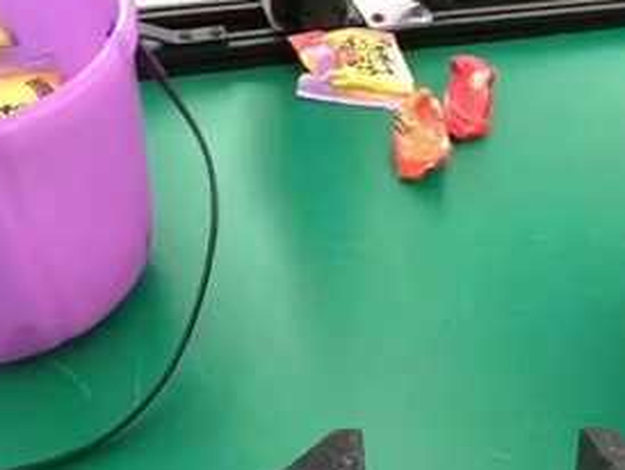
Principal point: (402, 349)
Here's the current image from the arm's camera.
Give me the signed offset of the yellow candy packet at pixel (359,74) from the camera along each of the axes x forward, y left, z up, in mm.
499, 26, 181
